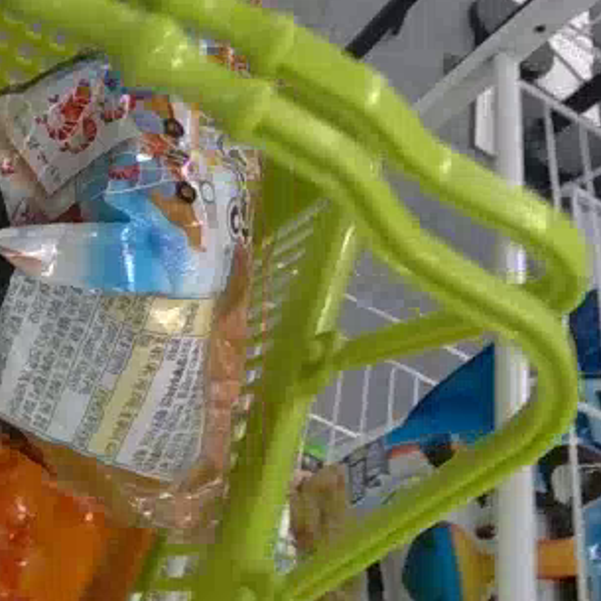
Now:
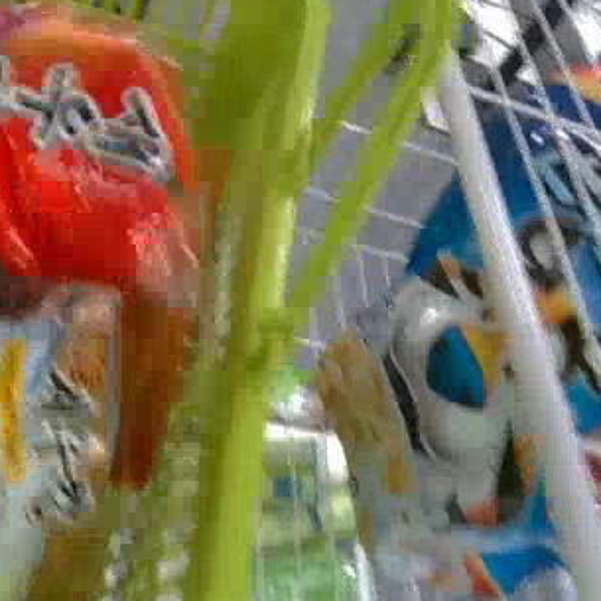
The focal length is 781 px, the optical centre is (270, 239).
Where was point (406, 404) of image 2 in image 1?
[375, 593]
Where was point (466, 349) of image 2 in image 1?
[452, 558]
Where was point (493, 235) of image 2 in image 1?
out of view
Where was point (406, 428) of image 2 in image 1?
out of view
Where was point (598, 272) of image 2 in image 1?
out of view
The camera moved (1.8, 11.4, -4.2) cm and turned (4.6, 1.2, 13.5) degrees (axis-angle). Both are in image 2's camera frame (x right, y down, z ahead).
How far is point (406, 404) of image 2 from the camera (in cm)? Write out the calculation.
In image 1: (375, 593)
Lens distortion: small
Corrected for the turn = (375, 593) rotated by (-4.6, -1.2, -13.5) degrees = (452, 635)
Disparity in y = 635 - 404 = 231 px
Pixels from centre = 635 - 239 = 396 px
Depth = (focal length * move down - pixels from centre * move ahead) / disparity = (781 * 11.4 - 396 * (-4.2)) / 231 = (8903.4 - (-1663.2)) / 231 = 10566.6 / 231 = 45.7 cm
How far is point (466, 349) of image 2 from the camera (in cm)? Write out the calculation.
In image 1: (452, 558)
Lens distortion: small
Corrected for the turn = (452, 558) rotated by (-4.6, -1.2, -13.5) degrees = (520, 579)
Disparity in y = 579 - 349 = 230 px
Pixels from centre = 579 - 239 = 340 px
Depth = (focal length * move down - pixels from centre * move ahead) / disparity = (781 * 11.4 - 340 * (-4.2)) / 230 = (8903.4 - (-1428)) / 230 = 10331.4 / 230 = 44.9 cm
